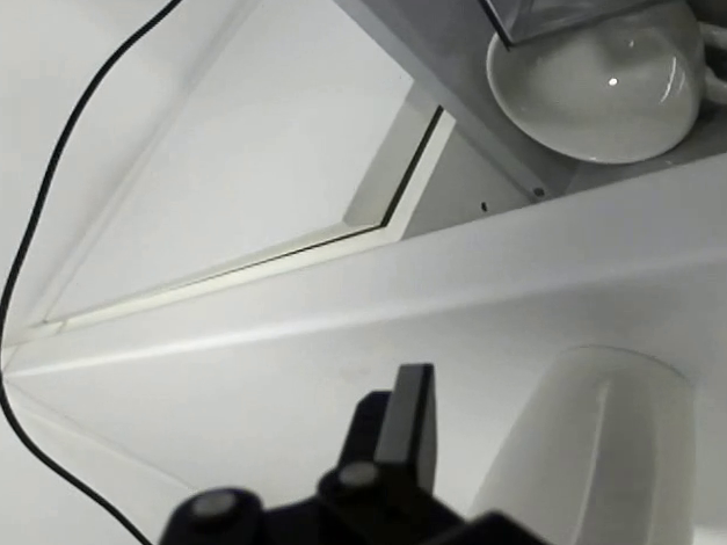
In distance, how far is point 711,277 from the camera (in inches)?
7.26

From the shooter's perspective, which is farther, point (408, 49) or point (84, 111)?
point (84, 111)

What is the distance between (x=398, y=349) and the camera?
0.307 m

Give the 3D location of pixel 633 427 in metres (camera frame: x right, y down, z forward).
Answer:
(0.070, 0.040, 0.198)

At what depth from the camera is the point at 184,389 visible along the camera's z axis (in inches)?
20.09

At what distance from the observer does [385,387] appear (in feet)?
1.159

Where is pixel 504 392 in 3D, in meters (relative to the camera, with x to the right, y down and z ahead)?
(0.055, 0.046, 0.300)

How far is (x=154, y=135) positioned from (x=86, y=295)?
29.0 cm

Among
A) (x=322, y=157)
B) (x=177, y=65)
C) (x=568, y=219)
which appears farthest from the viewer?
(x=177, y=65)

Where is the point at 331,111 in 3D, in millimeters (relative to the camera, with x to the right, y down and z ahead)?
(-18, -99, 499)

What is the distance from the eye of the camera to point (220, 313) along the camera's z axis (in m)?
0.413

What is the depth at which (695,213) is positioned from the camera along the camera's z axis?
190 mm

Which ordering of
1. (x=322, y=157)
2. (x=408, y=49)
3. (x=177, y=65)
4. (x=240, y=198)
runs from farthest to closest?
(x=177, y=65), (x=240, y=198), (x=322, y=157), (x=408, y=49)

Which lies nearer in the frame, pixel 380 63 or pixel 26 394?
pixel 380 63

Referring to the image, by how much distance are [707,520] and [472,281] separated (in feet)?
0.568

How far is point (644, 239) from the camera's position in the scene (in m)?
0.200

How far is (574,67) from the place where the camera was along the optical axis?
0.380 m

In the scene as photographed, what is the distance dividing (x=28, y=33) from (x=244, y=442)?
537 millimetres

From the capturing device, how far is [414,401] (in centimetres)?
14.0

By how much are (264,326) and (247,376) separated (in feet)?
0.237

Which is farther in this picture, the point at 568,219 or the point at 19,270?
the point at 19,270

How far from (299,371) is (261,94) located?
0.358 metres

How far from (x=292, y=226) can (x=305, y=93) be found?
0.170 m
